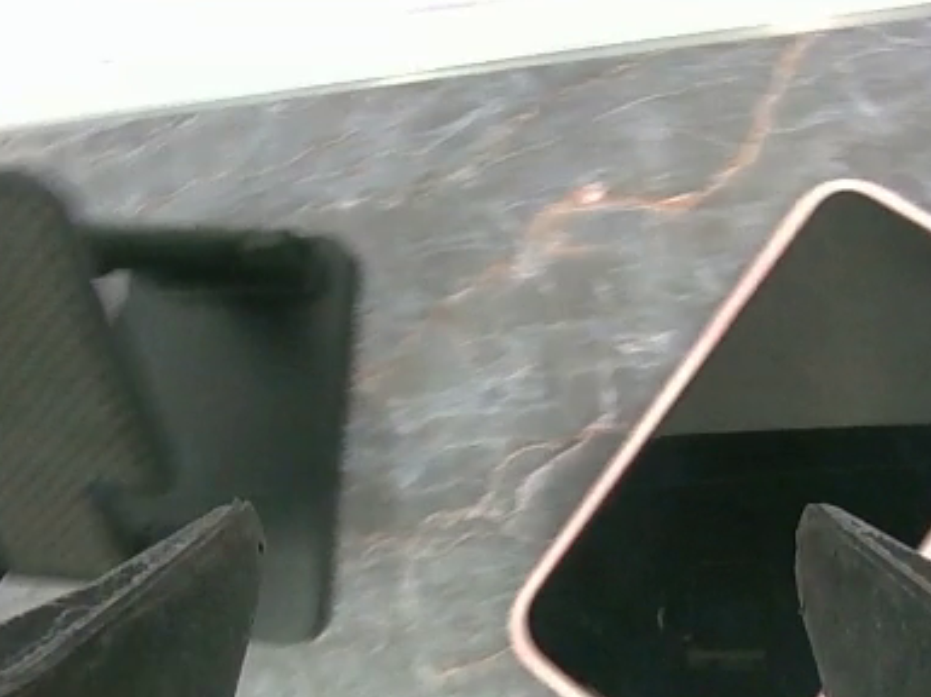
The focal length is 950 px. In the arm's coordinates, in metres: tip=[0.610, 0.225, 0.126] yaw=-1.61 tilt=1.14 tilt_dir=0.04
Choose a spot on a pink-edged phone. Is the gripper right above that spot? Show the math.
Pink-edged phone: pixel (799, 480)
Going straight down, the gripper lands at: (592, 577)
Gap right in the image ≈ 0.052 m
Gap up in the image ≈ 0.023 m
Image right, in the arm's axes = (cos(yaw), sin(yaw)) = (cos(-1.61), sin(-1.61)) = (-0.039, -0.999)
Image up, in the arm's axes = (-sin(yaw), cos(yaw)) = (0.999, -0.039)
Move = gap right * image right + gap up * image up = 0.052 * (-0.039, -0.999) + 0.023 * (0.999, -0.039) = (0.021, -0.053) m
Goal = tip + move = (0.610, 0.225) + (0.021, -0.053) = (0.631, 0.172) m
Distance to move = sqrt(0.021^2 + (-0.053)^2) = 0.057 m
Lined up (within 0.02 m)? 0.057 >= 0.02, so no
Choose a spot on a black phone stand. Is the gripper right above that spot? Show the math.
Black phone stand: pixel (61, 383)
Going straight down, the gripper lands at: (592, 577)
Gap right in the image ≈ -0.086 m
Gap up in the image ≈ 0.029 m
Image right, in the arm's axes = (cos(yaw), sin(yaw)) = (cos(-1.61), sin(-1.61)) = (-0.039, -0.999)
Image up, in the arm's axes = (-sin(yaw), cos(yaw)) = (0.999, -0.039)
Move = gap right * image right + gap up * image up = -0.086 * (-0.039, -0.999) + 0.029 * (0.999, -0.039) = (0.032, 0.085) m
Goal = tip + move = (0.610, 0.225) + (0.032, 0.085) = (0.642, 0.310) m
Distance to move = sqrt(0.032^2 + 0.085^2) = 0.091 m
Lined up (within 0.02 m)? 0.091 >= 0.02, so no
